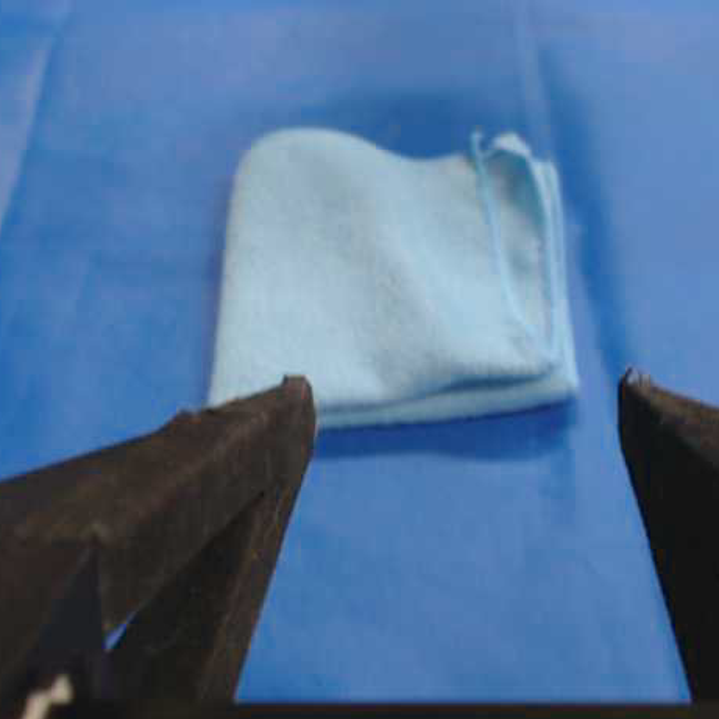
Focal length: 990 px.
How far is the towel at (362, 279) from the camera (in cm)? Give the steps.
Actual size ~ 14.9 cm
Edges: (222, 276), (565, 285)
Size in pixels = sqrt((565 - 222)**2 + (285 - 276)**2) = 343 px
Depth = focal length * actual size / size in pixels = 990 * 14.9 / 343 = 43.0 cm
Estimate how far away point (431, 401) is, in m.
0.393
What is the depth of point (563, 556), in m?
0.363
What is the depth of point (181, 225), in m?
0.477
